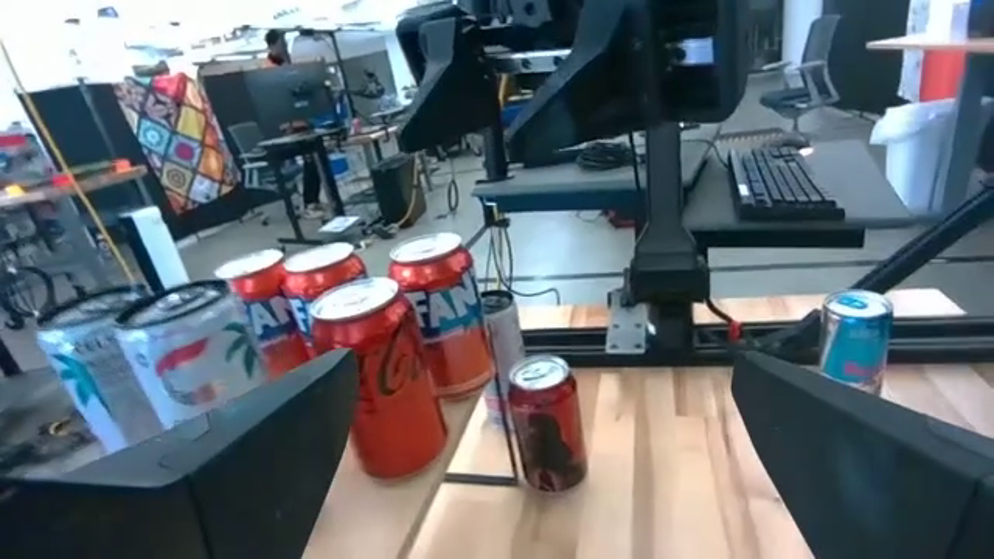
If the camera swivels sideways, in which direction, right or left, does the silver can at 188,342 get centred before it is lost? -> left
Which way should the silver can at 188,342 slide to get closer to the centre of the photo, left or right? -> right
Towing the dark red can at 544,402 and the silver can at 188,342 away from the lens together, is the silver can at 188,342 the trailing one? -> yes
